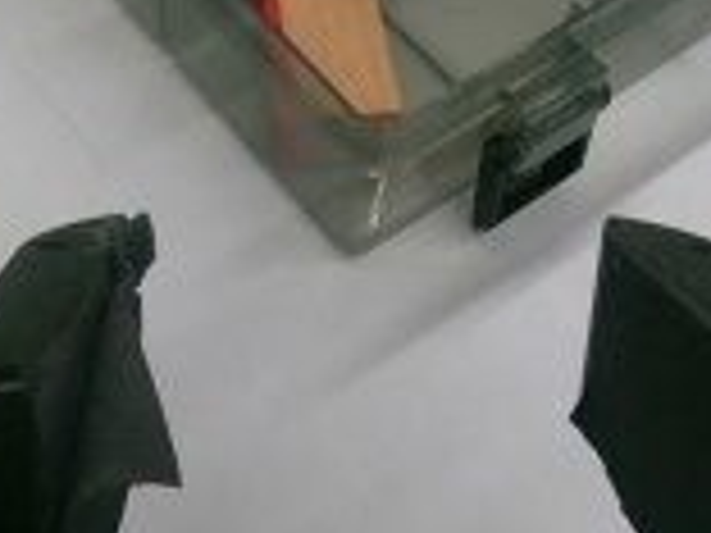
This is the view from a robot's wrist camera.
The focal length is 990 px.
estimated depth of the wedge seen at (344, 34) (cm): 20.2
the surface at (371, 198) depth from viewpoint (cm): 17.5
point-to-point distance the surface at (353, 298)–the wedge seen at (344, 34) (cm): 5.3
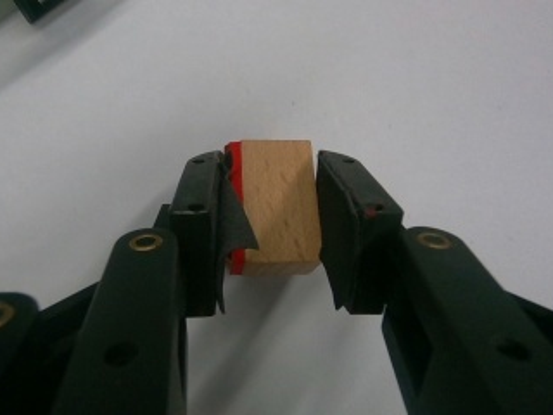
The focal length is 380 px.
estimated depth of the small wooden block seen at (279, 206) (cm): 9.7
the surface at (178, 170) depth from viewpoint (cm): 12.0
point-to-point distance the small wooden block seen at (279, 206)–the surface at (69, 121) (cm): 7.7
